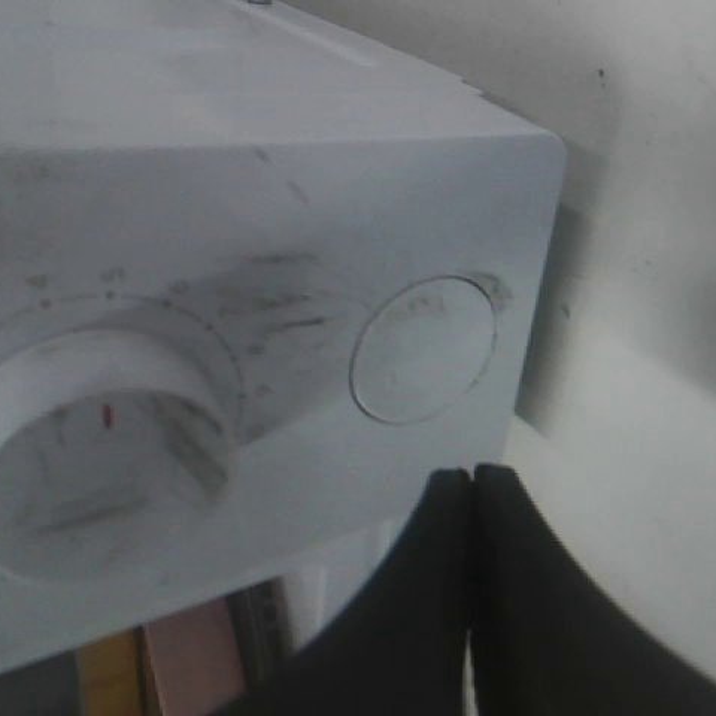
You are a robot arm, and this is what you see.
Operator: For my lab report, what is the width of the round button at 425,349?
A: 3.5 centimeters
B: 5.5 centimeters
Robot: A: 3.5 centimeters
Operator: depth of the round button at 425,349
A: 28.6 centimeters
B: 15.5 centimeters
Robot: B: 15.5 centimeters
